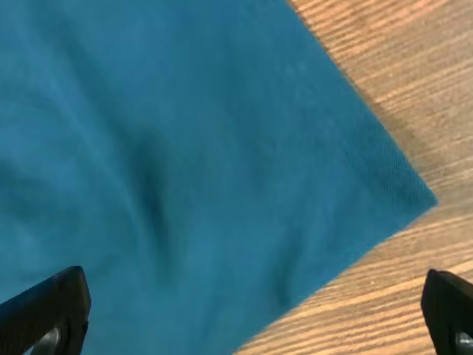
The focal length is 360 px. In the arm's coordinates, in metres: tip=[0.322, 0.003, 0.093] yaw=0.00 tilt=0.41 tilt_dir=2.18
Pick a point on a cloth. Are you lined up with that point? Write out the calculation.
Cloth: pixel (151, 145)
Spot straight below the gripper: (311, 200)
Offset right in the image ≈ -0.097 m
Offset up in the image ≈ 0.028 m
Image right, in the arm's axes = (cos(yaw), sin(yaw)) = (cos(0.00), sin(0.00)) = (1.000, 0.000)
Image up, in the arm's axes = (-sin(yaw), cos(yaw)) = (0.000, 1.000)
Move = offset right × image right + offset up × image up = -0.097 × (1.000, 0.000) + 0.028 × (0.000, 1.000) = (-0.097, 0.028) m
Target = tip + move = (0.322, 0.003) + (-0.097, 0.028) = (0.225, 0.031) m
Length of the move = √((-0.097)² + 0.028²) = 0.101 m
Lined up (within 0.02 m)? 0.101 ≥ 0.02, so no
